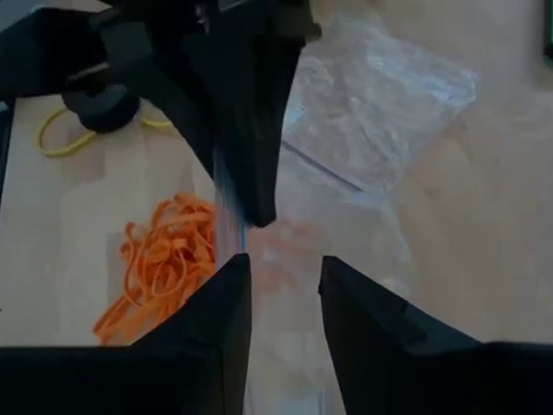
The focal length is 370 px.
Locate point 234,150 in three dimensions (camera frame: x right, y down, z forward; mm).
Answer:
(-16, -21, 139)

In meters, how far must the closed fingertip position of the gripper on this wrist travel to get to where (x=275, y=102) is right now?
0.072

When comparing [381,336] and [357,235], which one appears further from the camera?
[357,235]

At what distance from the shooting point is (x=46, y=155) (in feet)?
1.230

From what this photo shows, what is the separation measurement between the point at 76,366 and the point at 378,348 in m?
0.048

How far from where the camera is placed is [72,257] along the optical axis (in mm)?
313

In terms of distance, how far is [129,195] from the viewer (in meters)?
0.332

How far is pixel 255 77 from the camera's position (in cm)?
12.5

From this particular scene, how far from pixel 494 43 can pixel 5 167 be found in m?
0.492

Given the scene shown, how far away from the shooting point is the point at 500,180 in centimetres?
28.3

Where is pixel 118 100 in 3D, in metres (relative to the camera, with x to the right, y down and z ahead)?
(-0.152, -0.102, 0.348)

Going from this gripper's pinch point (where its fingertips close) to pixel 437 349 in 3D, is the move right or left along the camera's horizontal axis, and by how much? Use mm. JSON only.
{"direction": "right", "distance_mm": 22}

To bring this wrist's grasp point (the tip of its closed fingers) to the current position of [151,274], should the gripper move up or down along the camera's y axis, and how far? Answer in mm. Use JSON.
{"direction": "down", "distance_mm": 32}

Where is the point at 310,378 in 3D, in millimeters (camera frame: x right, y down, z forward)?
(21, 110, 242)

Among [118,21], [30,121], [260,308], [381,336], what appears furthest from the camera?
[30,121]

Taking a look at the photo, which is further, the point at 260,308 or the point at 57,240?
the point at 57,240

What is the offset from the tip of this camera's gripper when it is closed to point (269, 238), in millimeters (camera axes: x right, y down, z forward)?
(-8, 4, 181)

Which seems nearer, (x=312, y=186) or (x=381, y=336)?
(x=381, y=336)

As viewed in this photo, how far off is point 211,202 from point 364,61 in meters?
0.194

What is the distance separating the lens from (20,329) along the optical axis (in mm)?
289

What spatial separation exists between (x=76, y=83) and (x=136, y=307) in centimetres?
16.9

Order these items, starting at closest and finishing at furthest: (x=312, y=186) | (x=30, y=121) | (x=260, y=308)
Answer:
(x=260, y=308) → (x=312, y=186) → (x=30, y=121)

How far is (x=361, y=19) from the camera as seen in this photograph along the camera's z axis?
38.1 cm

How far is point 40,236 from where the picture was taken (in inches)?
12.93

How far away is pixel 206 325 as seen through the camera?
0.211 feet

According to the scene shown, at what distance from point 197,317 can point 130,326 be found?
23.3 centimetres

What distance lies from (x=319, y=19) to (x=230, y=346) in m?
0.396
